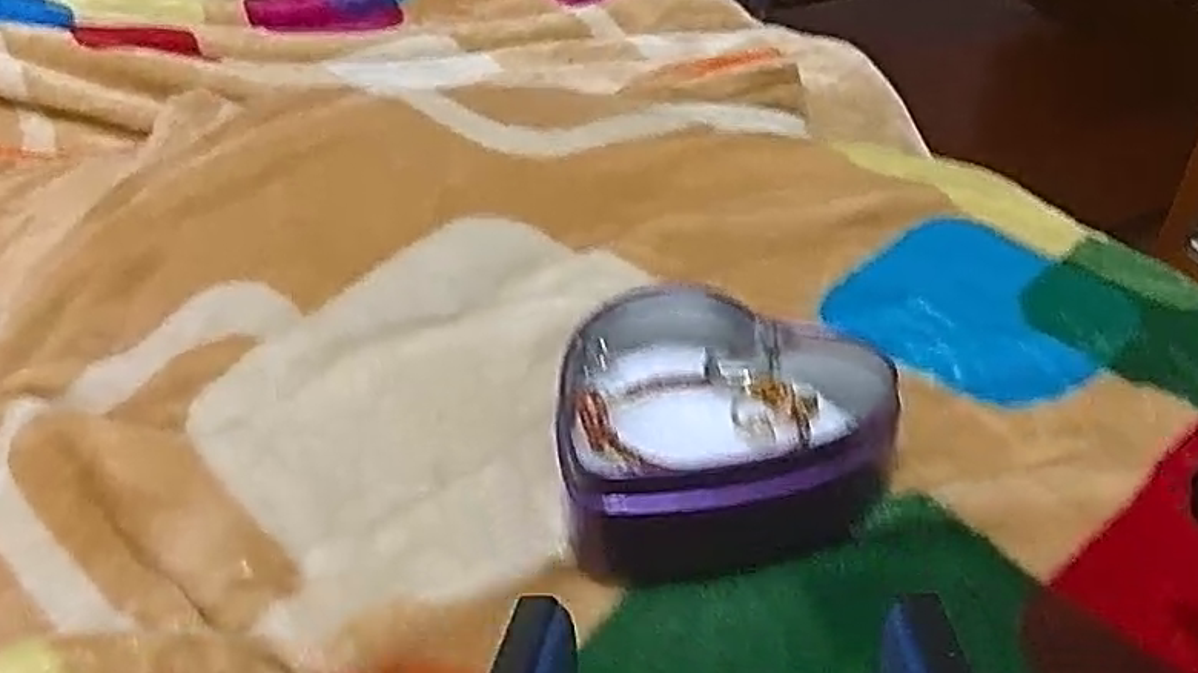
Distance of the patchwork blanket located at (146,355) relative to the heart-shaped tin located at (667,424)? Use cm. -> 19.6 centimeters
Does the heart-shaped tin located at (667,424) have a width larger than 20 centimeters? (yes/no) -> no
